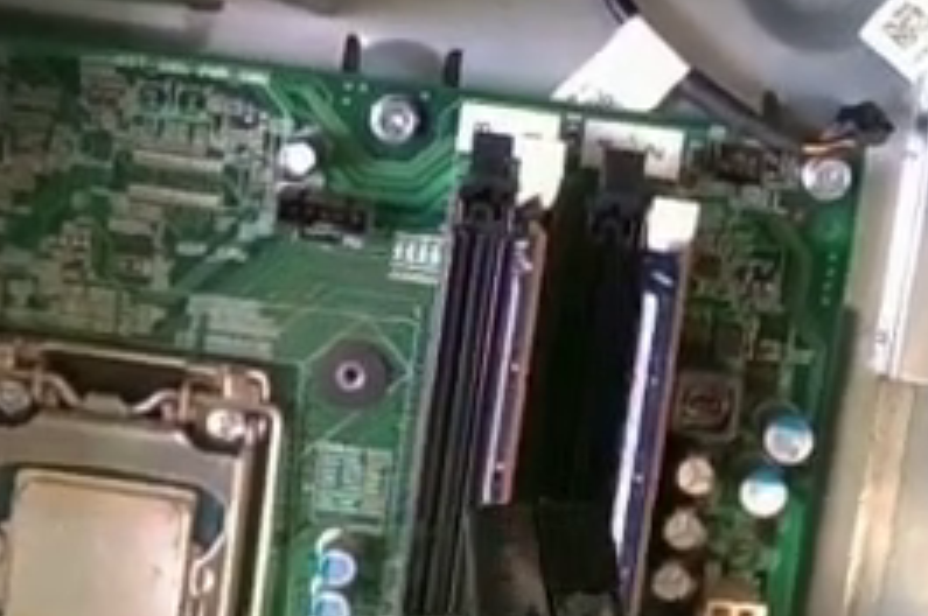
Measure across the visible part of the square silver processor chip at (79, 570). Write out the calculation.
Real size ≈ 3.2 cm
Opposite edges: (0, 561), (188, 584)
Size in pixels = sqrt((188 - 0)^2 + (584 - 561)^2) = 189 px
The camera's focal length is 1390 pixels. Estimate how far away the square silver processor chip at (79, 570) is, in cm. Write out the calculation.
Distance from the camera = focal length * real size / size in pixels = 1390 * 3.2 / 189 = 23.5 cm
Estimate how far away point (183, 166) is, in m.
0.229
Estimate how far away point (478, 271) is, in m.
0.225
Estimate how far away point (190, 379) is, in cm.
23.0
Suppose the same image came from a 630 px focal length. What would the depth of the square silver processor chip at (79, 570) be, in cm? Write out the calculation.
Distance from the camera = focal length * real size / size in pixels = 630 * 3.2 / 189 = 10.7 cm
